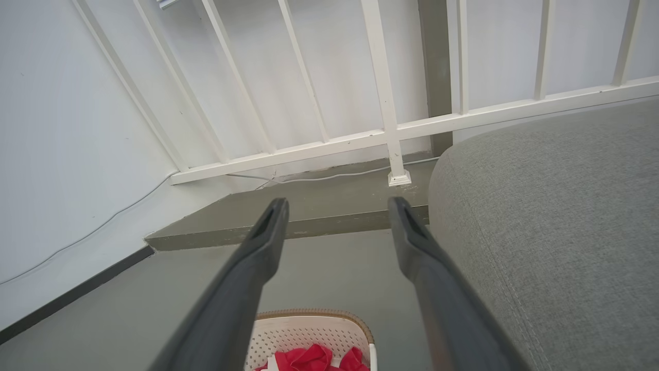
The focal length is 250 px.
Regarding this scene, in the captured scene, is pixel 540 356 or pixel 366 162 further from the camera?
pixel 366 162

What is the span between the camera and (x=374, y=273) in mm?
652

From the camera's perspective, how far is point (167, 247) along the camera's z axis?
3.316ft

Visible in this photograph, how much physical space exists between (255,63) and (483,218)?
942 mm

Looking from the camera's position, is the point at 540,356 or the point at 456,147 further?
the point at 456,147

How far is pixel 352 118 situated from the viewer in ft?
3.30

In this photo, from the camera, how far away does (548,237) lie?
0.759ft

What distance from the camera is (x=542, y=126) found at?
1.237ft

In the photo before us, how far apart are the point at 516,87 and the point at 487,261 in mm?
837

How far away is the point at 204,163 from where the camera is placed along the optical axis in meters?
1.03

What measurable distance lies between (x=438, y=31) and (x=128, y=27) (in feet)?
3.21

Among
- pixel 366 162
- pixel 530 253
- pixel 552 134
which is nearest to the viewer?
pixel 530 253

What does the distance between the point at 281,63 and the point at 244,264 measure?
3.258 feet

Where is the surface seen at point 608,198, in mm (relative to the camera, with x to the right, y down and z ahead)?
(266, 13, 230)

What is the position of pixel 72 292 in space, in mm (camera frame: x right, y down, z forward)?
(-977, 410, 906)

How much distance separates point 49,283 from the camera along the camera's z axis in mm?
861

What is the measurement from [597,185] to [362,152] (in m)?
0.81

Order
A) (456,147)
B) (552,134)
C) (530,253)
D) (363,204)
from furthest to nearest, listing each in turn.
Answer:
(363,204) → (456,147) → (552,134) → (530,253)

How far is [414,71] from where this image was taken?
0.89m

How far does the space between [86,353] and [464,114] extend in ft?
4.21

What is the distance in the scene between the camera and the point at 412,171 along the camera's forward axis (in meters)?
0.87

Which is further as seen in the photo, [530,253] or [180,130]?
[180,130]

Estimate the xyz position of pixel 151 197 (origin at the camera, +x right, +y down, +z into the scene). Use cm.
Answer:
(-70.3, 5.2, 97.3)
